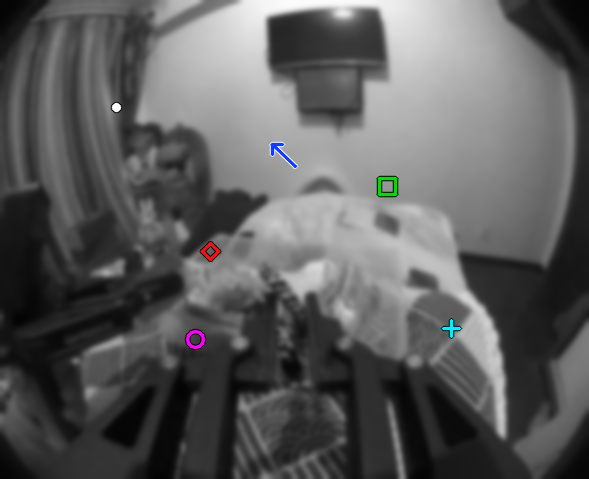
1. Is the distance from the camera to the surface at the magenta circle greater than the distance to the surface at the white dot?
No.
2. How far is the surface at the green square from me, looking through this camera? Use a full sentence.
From the viewpoint of this photo, the surface at the green square is 1.36m away.
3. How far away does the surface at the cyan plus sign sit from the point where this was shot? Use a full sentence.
The distance from the camera to the surface at the cyan plus sign is 0.19m.
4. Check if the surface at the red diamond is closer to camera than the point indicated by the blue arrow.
Yes.
